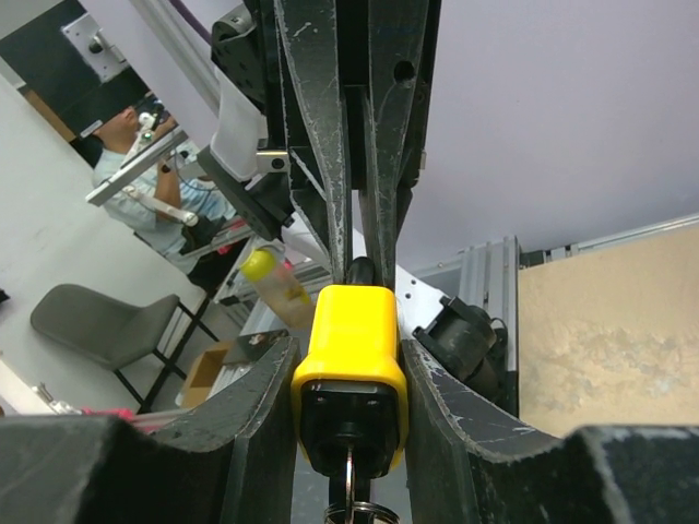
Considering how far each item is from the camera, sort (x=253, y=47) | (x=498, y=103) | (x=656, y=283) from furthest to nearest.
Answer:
1. (x=498, y=103)
2. (x=656, y=283)
3. (x=253, y=47)

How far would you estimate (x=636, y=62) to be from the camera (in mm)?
557

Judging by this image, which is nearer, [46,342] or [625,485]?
[625,485]

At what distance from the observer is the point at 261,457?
0.08 meters

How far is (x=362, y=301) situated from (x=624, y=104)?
613mm

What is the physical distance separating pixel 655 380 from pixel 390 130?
1.555 feet

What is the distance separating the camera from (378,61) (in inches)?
6.55

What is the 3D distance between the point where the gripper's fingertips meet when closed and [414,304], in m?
0.36

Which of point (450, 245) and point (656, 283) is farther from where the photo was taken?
point (450, 245)

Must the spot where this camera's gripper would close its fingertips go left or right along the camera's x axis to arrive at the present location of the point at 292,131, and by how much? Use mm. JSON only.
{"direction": "left", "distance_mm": 25}

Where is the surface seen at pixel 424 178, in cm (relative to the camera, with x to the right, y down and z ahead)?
(11.8, -13.1, 74.6)

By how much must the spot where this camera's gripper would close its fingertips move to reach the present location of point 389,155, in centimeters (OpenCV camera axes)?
(1.3, -6.5, 1.6)

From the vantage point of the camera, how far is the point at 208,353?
5.326 feet

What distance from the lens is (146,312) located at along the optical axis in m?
2.47

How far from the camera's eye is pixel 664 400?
1.526ft

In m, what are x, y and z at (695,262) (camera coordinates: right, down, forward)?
(0.419, 0.001, 0.560)

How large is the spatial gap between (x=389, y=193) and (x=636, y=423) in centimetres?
45.0

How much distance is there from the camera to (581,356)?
0.55m

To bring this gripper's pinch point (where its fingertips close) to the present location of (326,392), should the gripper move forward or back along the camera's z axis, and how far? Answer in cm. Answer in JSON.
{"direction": "back", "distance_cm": 4.0}

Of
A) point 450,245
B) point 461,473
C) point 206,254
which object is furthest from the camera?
point 206,254

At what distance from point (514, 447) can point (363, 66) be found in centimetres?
14.8

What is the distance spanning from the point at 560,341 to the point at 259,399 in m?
0.57

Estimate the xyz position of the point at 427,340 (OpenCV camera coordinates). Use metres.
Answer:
(0.081, 0.081, 0.490)

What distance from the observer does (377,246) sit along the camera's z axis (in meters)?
0.16

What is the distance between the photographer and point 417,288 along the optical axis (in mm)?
511

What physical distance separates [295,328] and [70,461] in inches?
34.98

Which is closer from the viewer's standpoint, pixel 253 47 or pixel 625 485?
pixel 625 485
